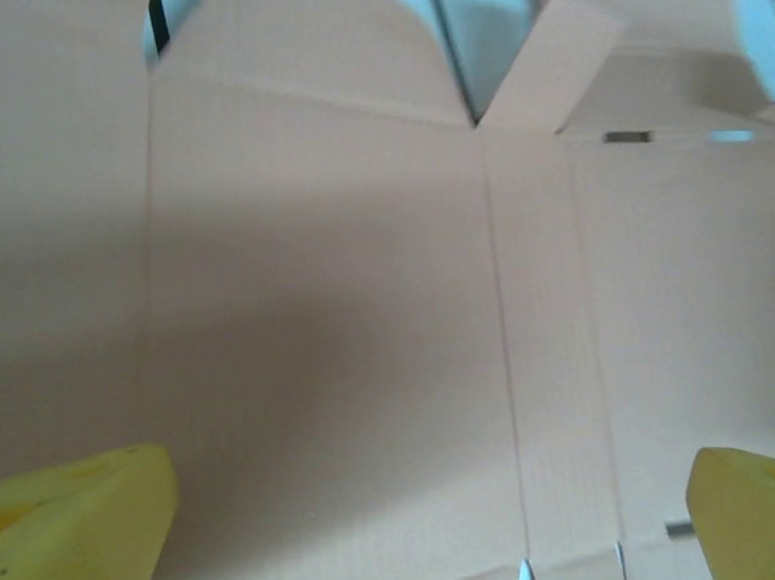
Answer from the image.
Quick one: depth of the cardboard seen at (x=430, y=351)? 6.3 in, roughly.
